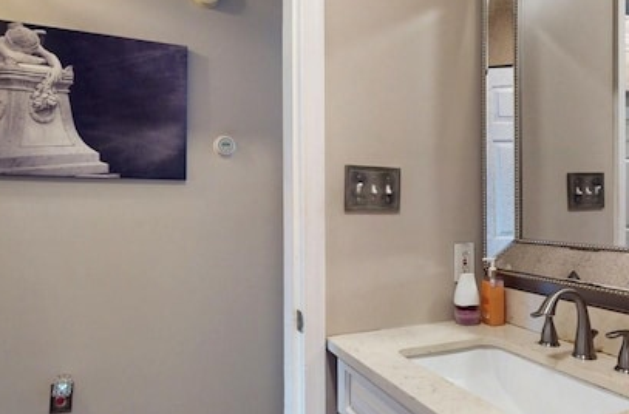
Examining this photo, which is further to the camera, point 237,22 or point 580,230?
point 237,22

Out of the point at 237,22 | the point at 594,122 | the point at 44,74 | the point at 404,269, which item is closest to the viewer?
the point at 594,122

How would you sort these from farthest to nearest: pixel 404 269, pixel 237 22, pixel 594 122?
pixel 237 22
pixel 404 269
pixel 594 122

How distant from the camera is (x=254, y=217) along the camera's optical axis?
2.26 m

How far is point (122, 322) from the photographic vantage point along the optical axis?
205 cm

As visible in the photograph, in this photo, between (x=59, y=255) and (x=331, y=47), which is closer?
(x=331, y=47)

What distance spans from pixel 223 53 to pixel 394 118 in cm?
116

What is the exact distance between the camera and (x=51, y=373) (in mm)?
1959

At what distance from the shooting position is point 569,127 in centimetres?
122

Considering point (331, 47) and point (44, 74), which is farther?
point (44, 74)

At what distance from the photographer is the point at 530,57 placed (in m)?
1.31

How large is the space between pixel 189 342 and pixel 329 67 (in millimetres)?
1485

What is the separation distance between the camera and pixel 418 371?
998 mm

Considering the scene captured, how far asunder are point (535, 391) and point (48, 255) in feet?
6.06

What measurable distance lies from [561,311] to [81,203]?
1.83 meters

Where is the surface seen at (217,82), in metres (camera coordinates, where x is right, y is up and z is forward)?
(-0.45, 0.58, 2.16)

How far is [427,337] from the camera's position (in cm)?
125

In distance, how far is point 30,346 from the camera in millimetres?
1930

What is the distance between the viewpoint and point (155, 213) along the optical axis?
208 cm

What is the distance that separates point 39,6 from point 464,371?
207 centimetres

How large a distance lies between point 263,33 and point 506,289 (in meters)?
1.63

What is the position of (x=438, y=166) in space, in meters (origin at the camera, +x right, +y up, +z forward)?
(0.38, 0.13, 1.40)

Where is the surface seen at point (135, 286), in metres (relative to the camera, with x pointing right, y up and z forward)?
(-0.78, -0.35, 2.07)
